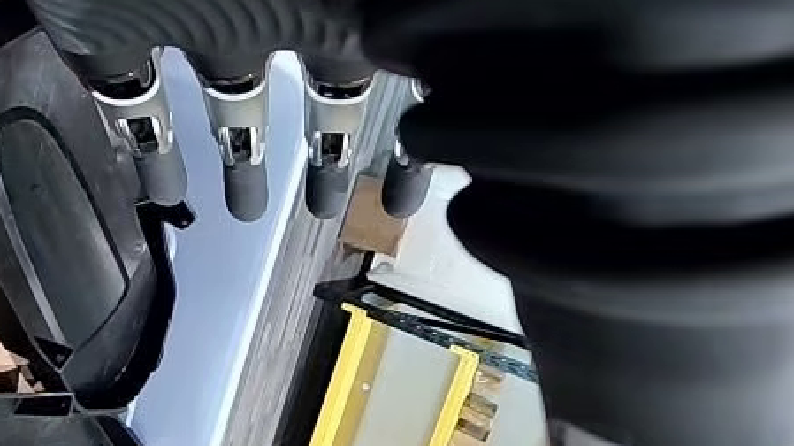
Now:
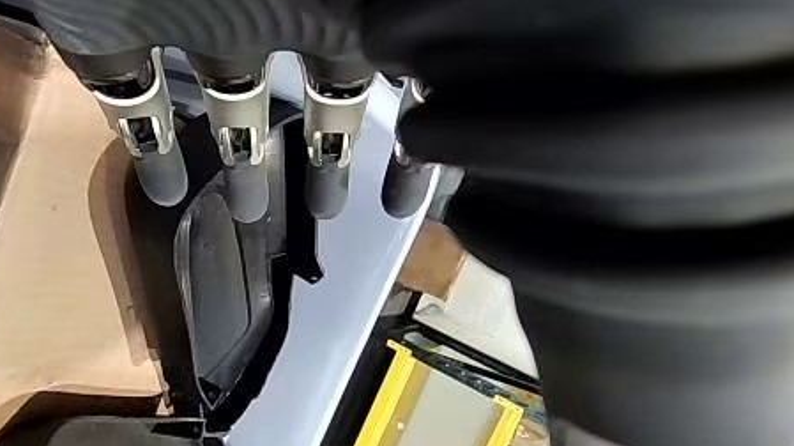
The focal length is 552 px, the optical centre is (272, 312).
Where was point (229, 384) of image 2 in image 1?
[120, 355]
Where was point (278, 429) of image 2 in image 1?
[181, 393]
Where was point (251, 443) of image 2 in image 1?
[155, 412]
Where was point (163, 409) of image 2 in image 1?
[26, 386]
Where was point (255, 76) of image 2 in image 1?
on the gripper
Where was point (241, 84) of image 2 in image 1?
on the gripper
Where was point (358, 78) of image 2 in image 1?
on the gripper
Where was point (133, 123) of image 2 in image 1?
on the gripper
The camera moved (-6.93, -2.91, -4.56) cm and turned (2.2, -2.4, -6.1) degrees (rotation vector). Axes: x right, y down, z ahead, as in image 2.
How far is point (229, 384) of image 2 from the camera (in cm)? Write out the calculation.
In image 1: (120, 355)
Lens distortion: small
With the camera's turn undone = (120, 355) rotated by (-2.2, 2.4, 6.1) degrees = (139, 361)
Parallax in x = 139 - 229 = -90 px
Pixels from centre = 139 - 272 = -133 px
Depth = (focal length · move right - pixels from centre · move ahead) / parallax = (552 · (-6.93) - (-133) · (-4.56)) / (-90) = (-3825.36 - 606.48) / (-90) = -4431.84 / (-90) = 49.2 cm
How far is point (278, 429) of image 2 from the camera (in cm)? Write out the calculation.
In image 1: (181, 393)
Lens distortion: small
With the camera's turn undone = (181, 393) rotated by (-2.2, 2.4, 6.1) degrees = (195, 405)
Parallax in x = 195 - 278 = -83 px
Pixels from centre = 195 - 272 = -77 px
Depth = (focal length · move right - pixels from centre · move ahead) / parallax = (552 · (-6.93) - (-77) · (-4.56)) / (-83) = (-3825.36 - 351.12) / (-83) = -4176.48 / (-83) = 50.3 cm
